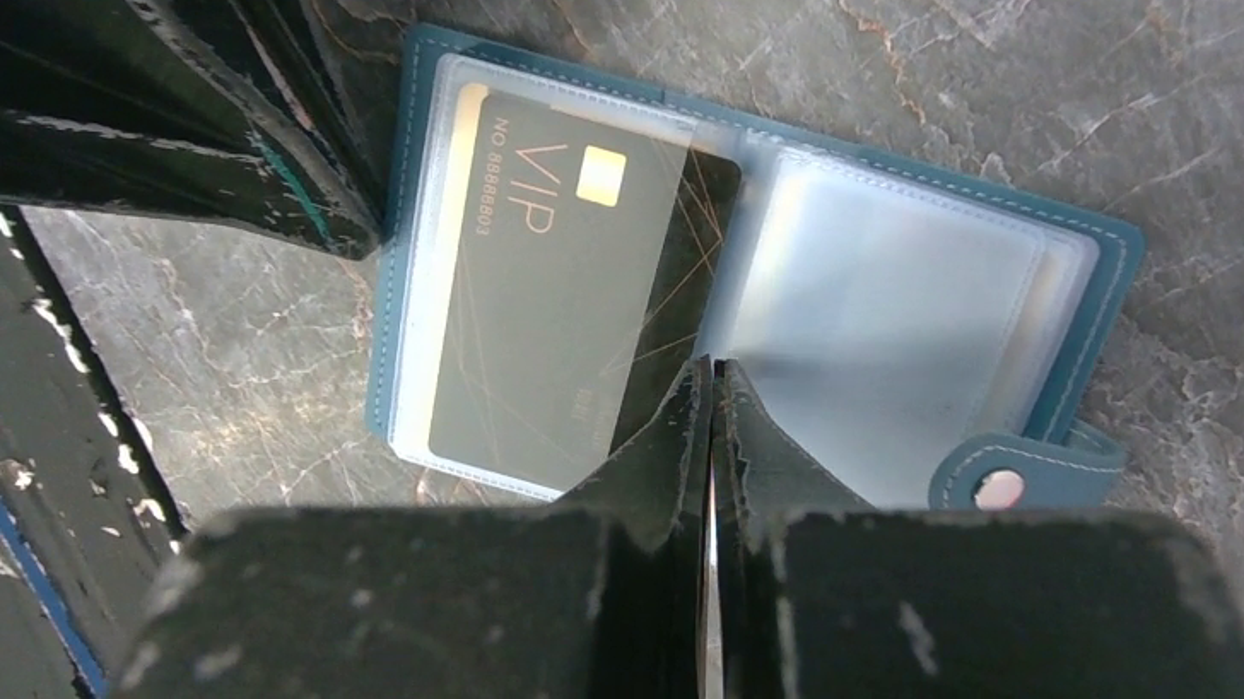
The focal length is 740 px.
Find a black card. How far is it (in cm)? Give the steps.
Position in the image: (595, 216)
Edges: (454, 269), (695, 337)
Apparent size = √((695 - 454)² + (337 - 269)²) = 250 px
True size ≈ 5.3 cm
Depth = focal length · true size / apparent size = 740 · 5.3 / 250 = 15.7 cm
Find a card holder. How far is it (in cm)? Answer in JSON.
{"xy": [918, 293], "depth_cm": 14.4}
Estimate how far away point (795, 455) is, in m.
0.094
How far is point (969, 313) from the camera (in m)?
0.144
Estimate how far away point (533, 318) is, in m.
0.155
